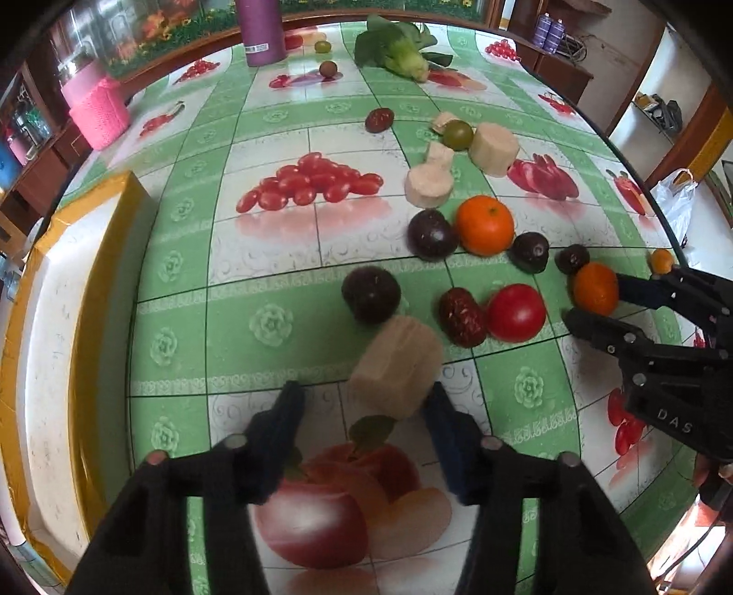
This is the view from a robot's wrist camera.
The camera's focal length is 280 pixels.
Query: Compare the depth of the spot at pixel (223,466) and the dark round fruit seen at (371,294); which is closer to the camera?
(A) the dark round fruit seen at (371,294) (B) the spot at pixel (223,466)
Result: B
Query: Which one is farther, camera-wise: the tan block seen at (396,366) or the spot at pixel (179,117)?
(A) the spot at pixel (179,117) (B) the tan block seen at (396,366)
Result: A
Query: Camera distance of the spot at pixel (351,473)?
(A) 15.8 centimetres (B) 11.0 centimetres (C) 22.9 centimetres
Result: B
